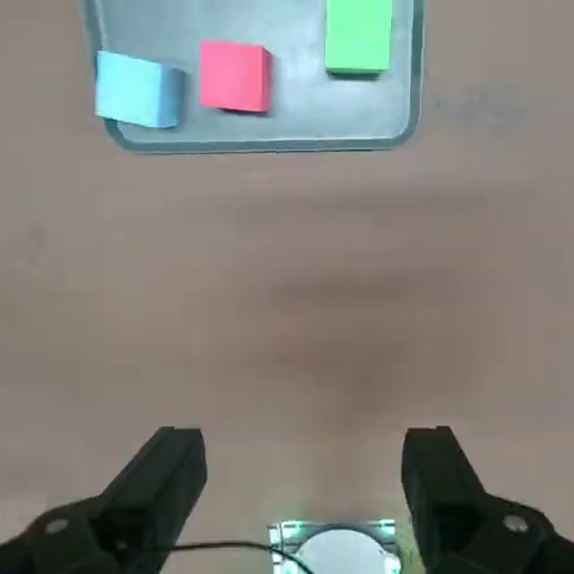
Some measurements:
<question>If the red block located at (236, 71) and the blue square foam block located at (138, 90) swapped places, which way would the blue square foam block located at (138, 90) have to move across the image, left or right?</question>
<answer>right</answer>
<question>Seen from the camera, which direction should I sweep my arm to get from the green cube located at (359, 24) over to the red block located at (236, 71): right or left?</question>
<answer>left</answer>
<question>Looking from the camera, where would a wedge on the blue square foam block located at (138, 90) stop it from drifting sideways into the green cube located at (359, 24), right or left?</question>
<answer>right</answer>
